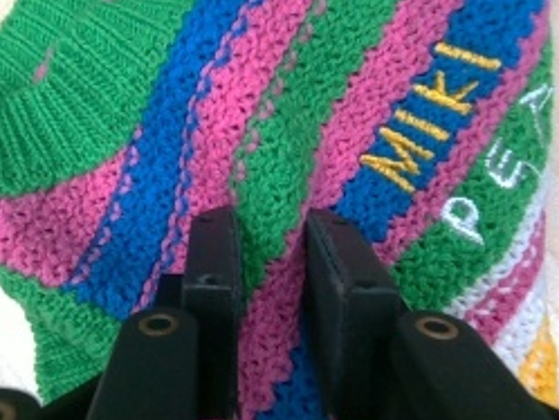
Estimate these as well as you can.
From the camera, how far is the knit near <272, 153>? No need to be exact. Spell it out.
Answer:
nine centimetres
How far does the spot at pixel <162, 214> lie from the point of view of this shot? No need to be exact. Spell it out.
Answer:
nine centimetres
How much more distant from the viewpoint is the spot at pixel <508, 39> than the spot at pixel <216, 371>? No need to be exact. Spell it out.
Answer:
three centimetres
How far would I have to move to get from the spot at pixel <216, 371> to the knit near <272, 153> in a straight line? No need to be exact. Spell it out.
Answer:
four centimetres
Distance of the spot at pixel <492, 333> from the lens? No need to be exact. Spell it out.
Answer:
ten centimetres
